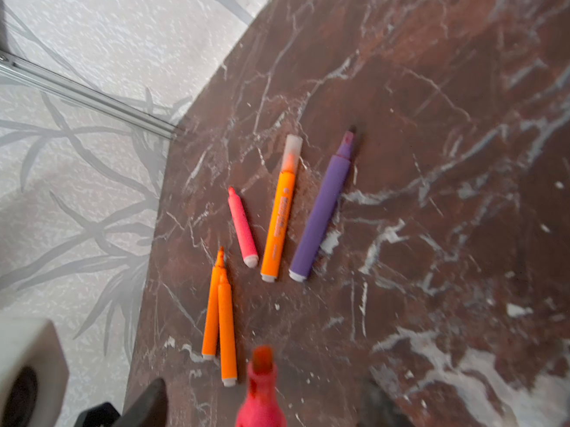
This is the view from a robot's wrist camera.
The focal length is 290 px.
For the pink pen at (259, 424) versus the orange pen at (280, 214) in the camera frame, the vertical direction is down.
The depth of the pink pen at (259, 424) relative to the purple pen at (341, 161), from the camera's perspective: closer.
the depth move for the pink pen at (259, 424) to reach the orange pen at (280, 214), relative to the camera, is farther
